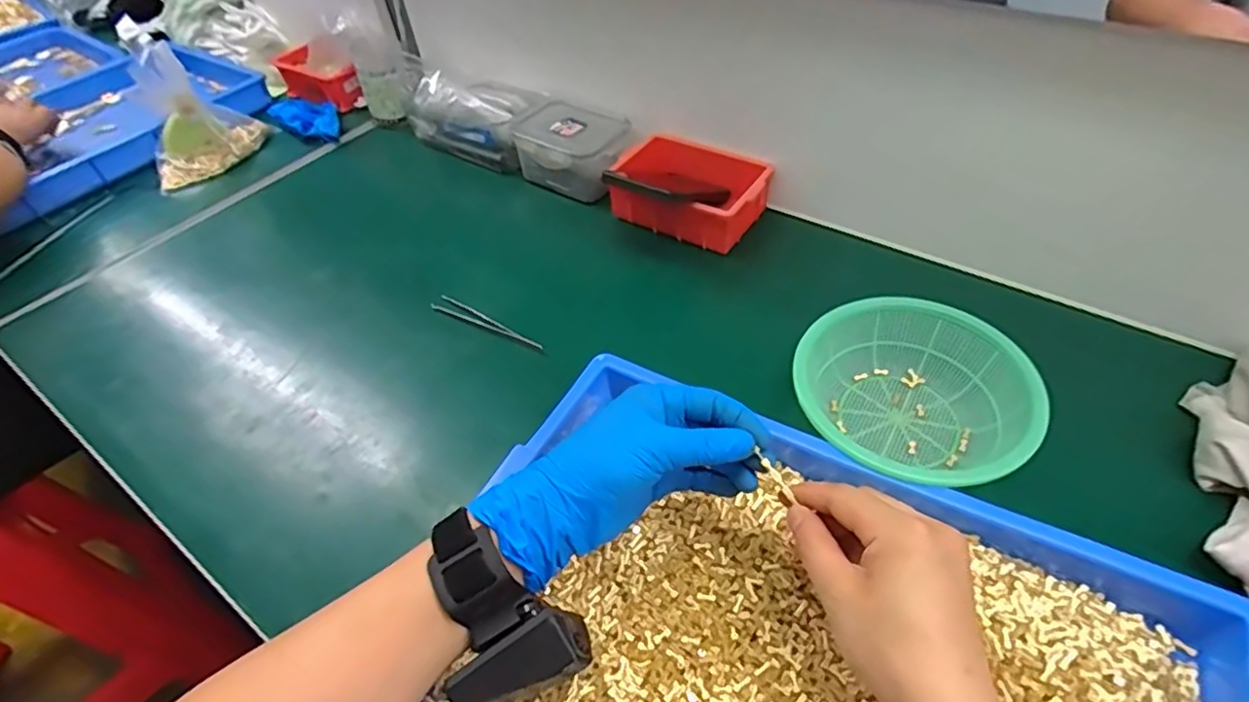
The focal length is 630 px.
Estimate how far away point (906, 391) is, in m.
0.433
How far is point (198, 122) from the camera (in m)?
0.746
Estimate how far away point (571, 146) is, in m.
0.683
